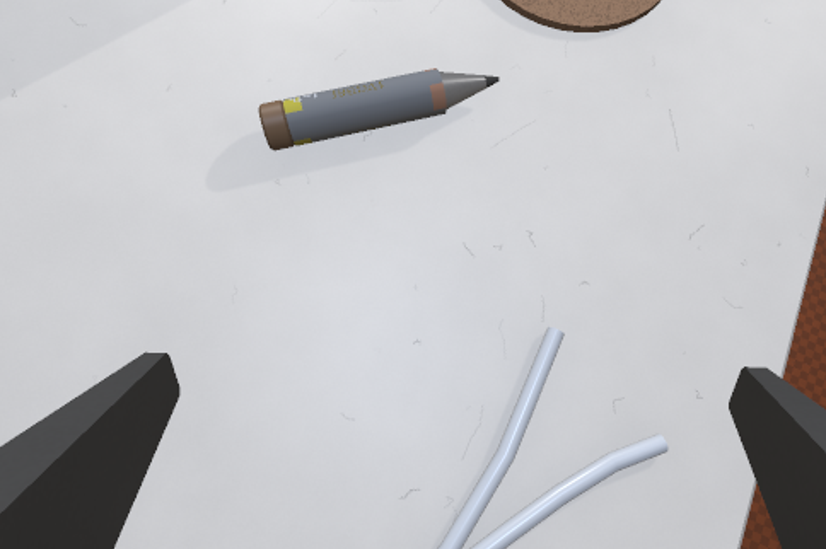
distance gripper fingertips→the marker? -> 13cm.
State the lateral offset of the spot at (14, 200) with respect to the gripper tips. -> Left: 16cm.
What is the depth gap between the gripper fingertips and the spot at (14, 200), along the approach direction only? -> 10cm.
